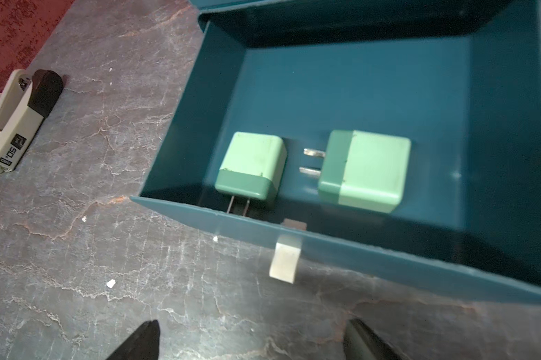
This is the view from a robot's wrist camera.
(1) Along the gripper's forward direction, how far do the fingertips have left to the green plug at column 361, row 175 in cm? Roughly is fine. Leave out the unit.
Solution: 7
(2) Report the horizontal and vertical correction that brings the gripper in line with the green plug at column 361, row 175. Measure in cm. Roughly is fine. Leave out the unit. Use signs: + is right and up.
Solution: (+7, +4)
